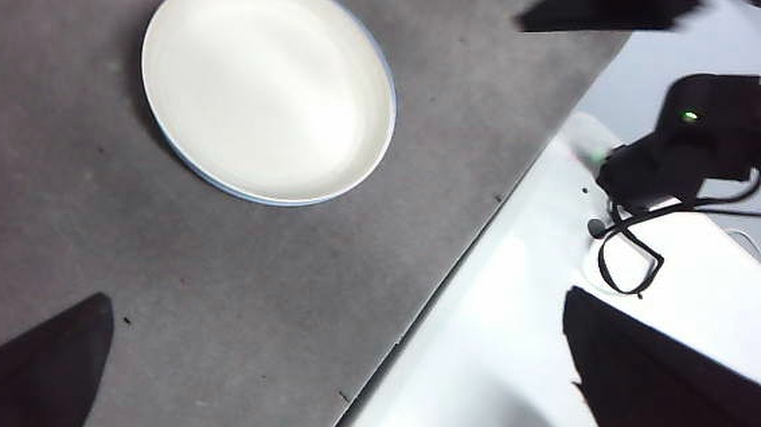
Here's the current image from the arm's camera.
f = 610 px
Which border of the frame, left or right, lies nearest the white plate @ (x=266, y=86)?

left

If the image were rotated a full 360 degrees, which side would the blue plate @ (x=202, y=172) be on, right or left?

left

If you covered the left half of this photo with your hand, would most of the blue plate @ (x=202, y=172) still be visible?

no

